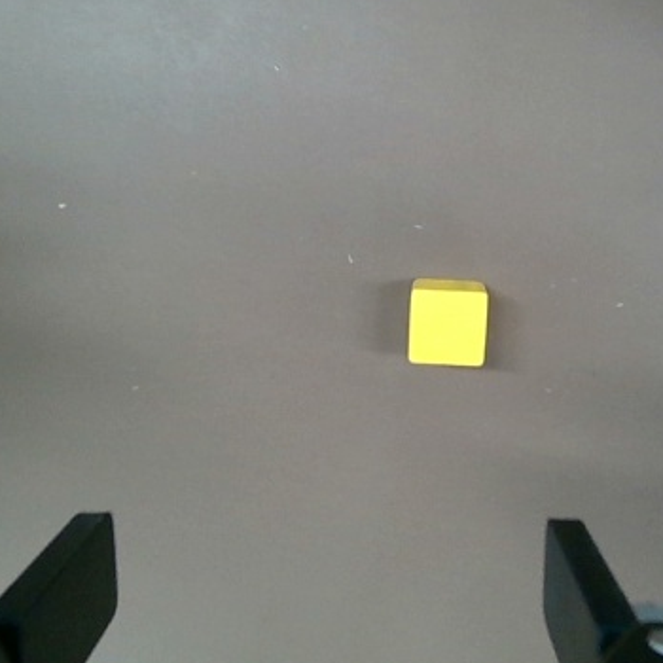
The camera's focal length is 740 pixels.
The lateral offset of the yellow block at (449,309) from the gripper fingertips is 6 cm to the right.
Projected onto the approach axis, the distance from the fingertips to the yellow block at (449,309) comes to 32 cm.
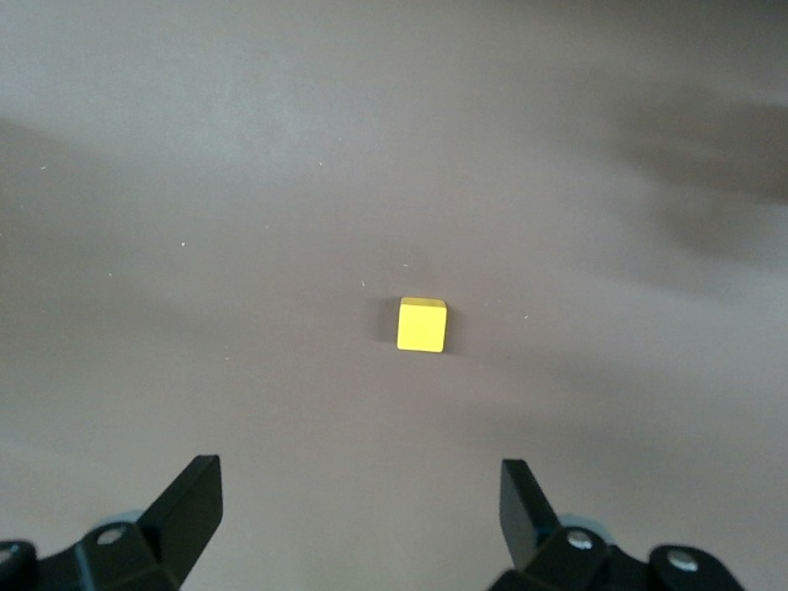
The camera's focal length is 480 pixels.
The lateral offset of the yellow block at (422,317) from the gripper fingertips is 4 cm to the right.
Projected onto the approach axis, the distance from the fingertips to the yellow block at (422,317) comes to 35 cm.
